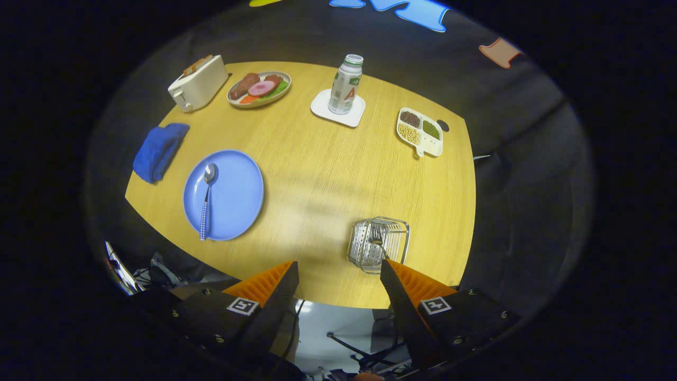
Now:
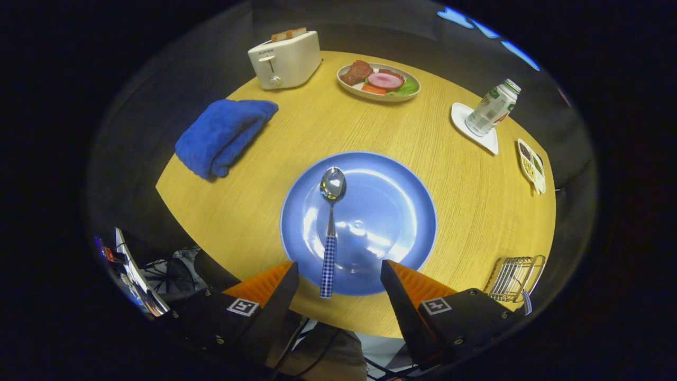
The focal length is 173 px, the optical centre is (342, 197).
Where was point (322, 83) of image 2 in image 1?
[220, 100]
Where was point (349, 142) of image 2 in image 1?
[224, 144]
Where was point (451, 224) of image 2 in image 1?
[289, 190]
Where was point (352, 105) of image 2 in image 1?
[234, 115]
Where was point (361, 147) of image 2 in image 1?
[230, 146]
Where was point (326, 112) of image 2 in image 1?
[216, 124]
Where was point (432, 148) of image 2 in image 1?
[282, 135]
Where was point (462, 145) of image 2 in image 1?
[315, 126]
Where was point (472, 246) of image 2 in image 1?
[314, 207]
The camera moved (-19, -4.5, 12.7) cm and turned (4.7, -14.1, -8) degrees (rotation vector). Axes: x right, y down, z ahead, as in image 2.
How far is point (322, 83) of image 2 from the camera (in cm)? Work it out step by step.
Match in image 1: (220, 100)
Lens distortion: too large to triangulate
Estimated depth ~ 35.3 cm
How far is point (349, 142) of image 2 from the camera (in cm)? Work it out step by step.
Match in image 1: (224, 144)
Lens distortion: too large to triangulate
Estimated depth ~ 28.4 cm
